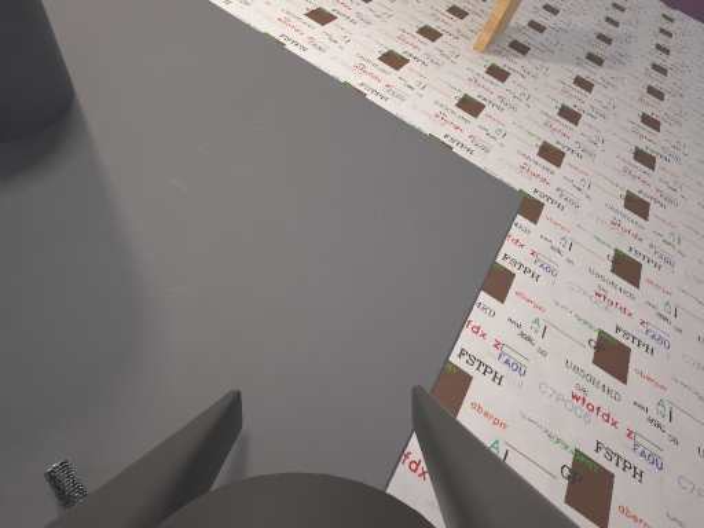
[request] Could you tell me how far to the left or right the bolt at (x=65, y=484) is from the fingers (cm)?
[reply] Left by 9.0 centimeters
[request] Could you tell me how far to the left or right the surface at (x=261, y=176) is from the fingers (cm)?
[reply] Left by 4.6 centimeters
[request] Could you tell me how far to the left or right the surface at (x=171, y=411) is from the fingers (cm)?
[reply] Left by 6.6 centimeters
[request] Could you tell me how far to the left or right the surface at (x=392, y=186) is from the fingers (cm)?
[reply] Right by 3.9 centimeters
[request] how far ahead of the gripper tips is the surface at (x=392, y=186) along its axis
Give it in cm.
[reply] 12.5 centimeters
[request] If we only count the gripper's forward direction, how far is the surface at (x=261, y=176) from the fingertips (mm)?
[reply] 101 millimeters
